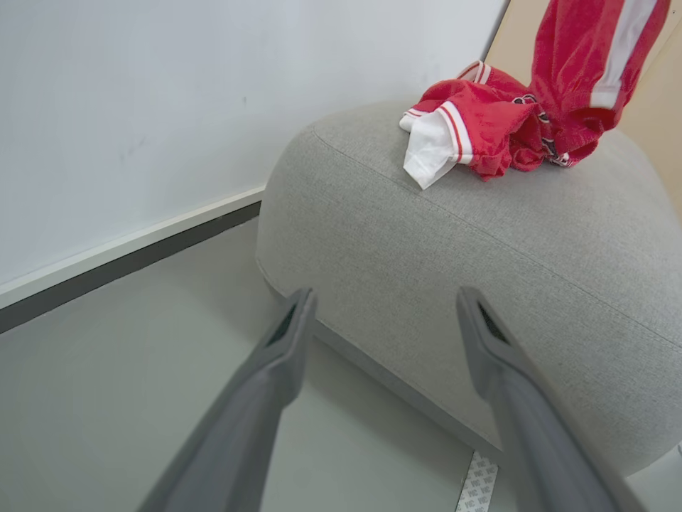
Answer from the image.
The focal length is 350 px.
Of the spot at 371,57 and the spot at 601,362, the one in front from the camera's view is the spot at 601,362.
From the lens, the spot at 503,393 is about 3 inches away.
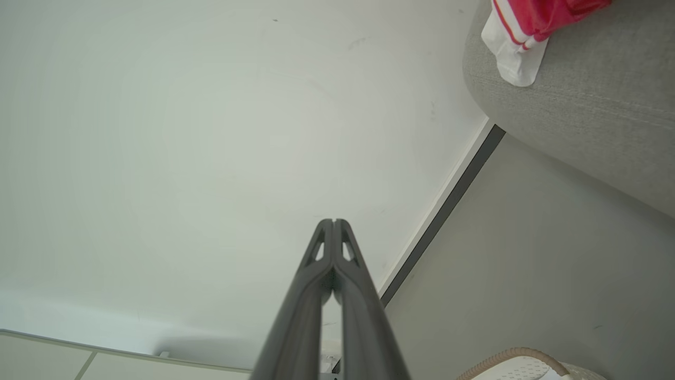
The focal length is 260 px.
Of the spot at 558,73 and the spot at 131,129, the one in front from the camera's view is the spot at 558,73.
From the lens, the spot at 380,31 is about 20 inches away.
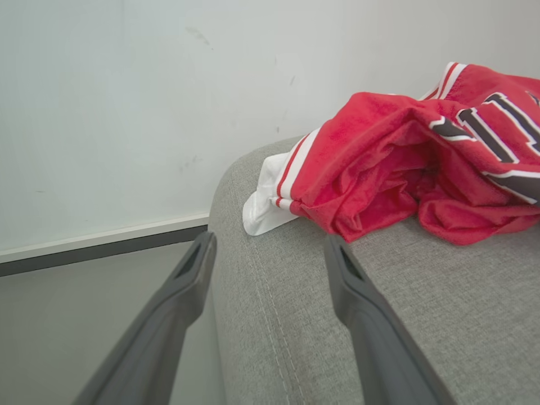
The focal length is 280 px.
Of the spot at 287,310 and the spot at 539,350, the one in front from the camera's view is the spot at 539,350.
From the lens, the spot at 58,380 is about 17 inches away.
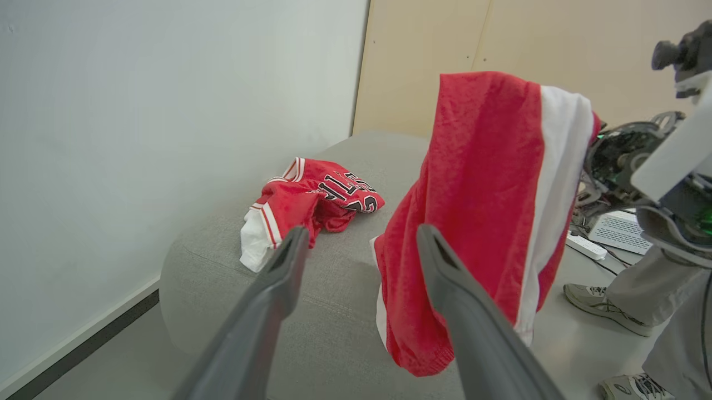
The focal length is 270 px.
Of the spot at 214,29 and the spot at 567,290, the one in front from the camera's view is the spot at 214,29.
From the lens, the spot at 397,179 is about 27 inches away.
